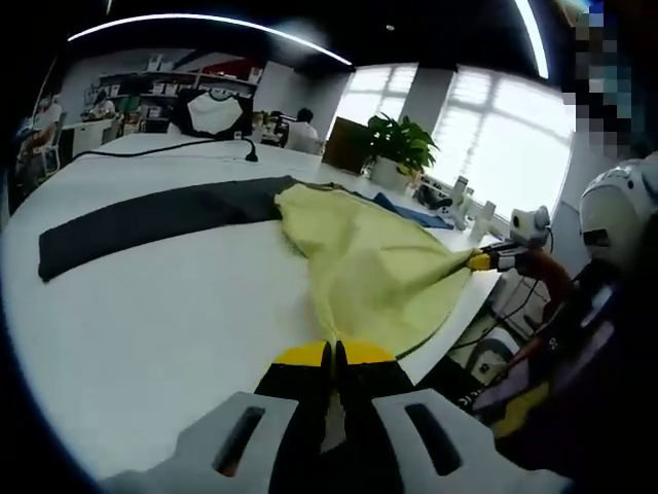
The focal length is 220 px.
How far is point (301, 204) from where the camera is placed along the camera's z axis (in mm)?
325

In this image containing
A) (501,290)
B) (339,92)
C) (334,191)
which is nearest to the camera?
(334,191)

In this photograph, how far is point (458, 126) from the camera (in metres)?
2.068

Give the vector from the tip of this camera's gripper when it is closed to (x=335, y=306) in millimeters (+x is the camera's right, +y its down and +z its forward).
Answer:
(2, -8, 20)

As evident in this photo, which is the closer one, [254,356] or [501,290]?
[254,356]

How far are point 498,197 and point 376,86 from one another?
2.797 meters

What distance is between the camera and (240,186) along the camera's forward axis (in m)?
0.313

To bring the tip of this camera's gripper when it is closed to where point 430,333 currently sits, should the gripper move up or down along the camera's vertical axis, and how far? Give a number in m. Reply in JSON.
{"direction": "down", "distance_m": 0.022}

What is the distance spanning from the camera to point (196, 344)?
3.51 inches

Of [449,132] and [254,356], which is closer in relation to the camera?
[254,356]

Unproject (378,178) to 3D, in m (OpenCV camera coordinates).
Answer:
(0.202, -0.313, 0.987)

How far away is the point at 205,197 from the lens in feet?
0.793

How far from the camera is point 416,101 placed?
2.426 meters

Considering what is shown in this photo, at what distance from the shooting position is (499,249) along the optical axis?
338 millimetres

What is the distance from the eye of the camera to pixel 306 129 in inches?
96.63

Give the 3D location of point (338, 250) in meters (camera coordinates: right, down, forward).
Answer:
(0.002, 0.006, 0.214)

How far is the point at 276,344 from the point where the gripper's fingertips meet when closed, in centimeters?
3.5

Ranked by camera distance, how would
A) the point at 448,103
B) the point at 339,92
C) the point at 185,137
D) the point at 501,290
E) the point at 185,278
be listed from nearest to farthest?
the point at 185,278 < the point at 185,137 < the point at 501,290 < the point at 448,103 < the point at 339,92

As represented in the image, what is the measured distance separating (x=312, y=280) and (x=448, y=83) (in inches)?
125.77

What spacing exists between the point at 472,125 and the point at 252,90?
4.510 m

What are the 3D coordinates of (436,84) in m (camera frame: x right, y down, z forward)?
(1.371, -2.184, 2.132)

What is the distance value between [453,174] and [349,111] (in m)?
2.516

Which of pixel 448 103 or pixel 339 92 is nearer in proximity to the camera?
pixel 448 103

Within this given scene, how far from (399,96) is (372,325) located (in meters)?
3.615

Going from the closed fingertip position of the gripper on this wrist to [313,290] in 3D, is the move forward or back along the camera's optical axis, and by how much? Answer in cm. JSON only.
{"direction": "forward", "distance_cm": 4.1}

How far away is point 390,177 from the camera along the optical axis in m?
0.959

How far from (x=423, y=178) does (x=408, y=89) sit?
103.81 inches
